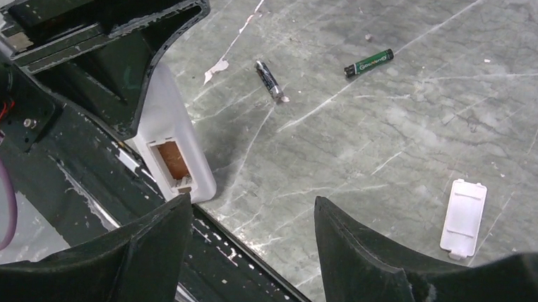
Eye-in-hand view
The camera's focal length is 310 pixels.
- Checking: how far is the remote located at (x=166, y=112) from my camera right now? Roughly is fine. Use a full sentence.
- The camera's distance to the remote located at (x=166, y=112) comes out to 23 centimetres.
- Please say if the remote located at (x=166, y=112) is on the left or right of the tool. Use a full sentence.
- The side of the gripper that the remote located at (x=166, y=112) is on is the left.
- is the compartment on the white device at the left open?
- yes, it's open
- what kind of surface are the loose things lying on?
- they're on a grey, marble-look surface with pale veins.
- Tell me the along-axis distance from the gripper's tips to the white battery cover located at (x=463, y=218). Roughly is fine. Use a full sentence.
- To be level with the white battery cover located at (x=463, y=218), the gripper must still advance 4 centimetres.
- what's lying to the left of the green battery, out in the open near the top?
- another battery, a darker one
